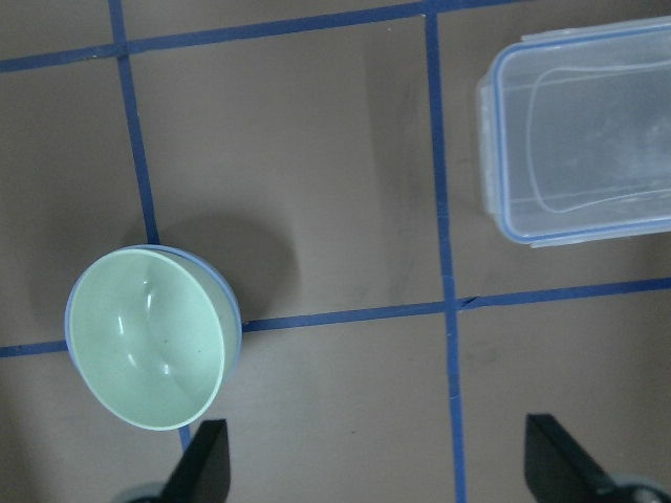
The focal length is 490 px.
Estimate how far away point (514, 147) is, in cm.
31.1
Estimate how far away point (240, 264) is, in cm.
41.3
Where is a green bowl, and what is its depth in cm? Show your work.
Location: (152, 314)
Edge pixels: (104, 405), (196, 257)
Size in pixels = sqrt((196 - 104)**2 + (405 - 257)**2) = 174 px
Real size ~ 13.7 cm
Depth = focal length * real size / size in pixels = 490 * 13.7 / 174 = 38.6 cm
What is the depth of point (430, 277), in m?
0.409
